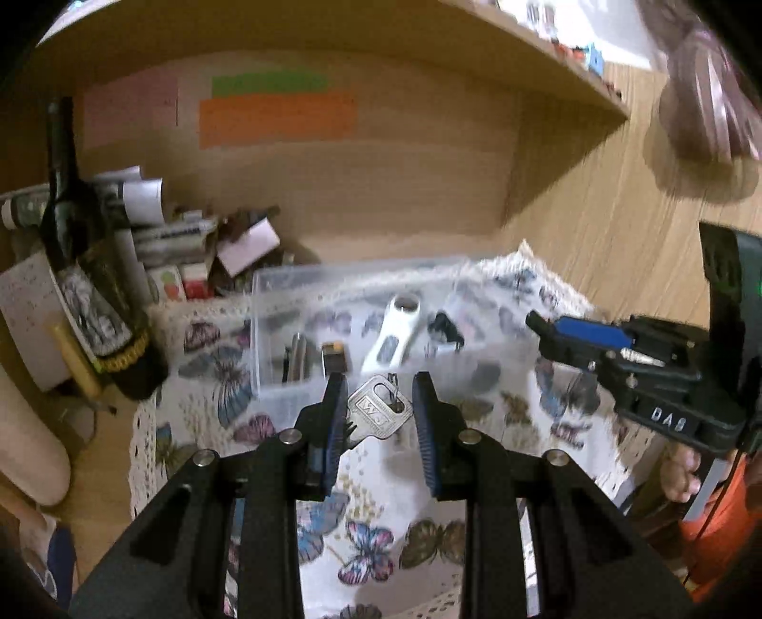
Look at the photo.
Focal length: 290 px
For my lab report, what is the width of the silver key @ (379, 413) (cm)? Close to 2.7 cm.
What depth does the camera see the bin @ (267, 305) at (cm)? I'd estimate 32.0 cm.
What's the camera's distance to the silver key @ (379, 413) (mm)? 118 mm or so.
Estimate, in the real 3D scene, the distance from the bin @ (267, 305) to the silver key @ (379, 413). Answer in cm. Straight line: 24.5 cm.
